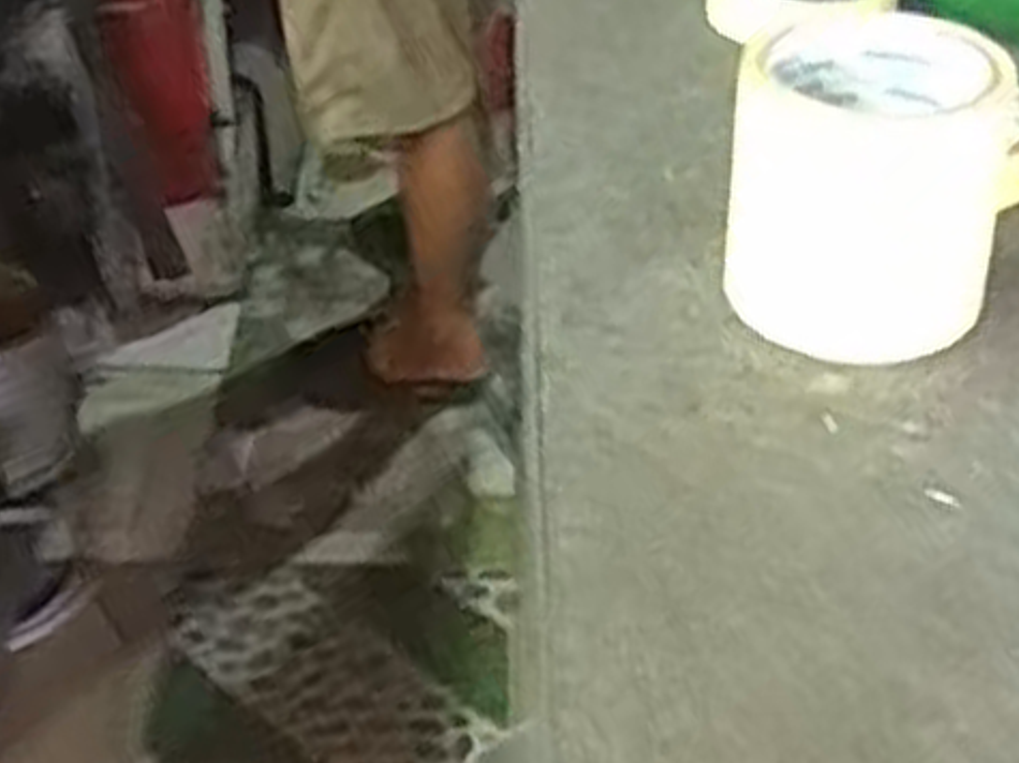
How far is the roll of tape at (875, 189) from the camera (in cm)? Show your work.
Edges: (875, 13), (875, 367)
Physical span ≈ 12.9 cm
Span in the image = 367 − 13 = 354 px
Focal length ≈ 1710 px
Distance = focal length × physical span ÷ span in the image = 1710 × 12.9 ÷ 354 = 62.3 cm
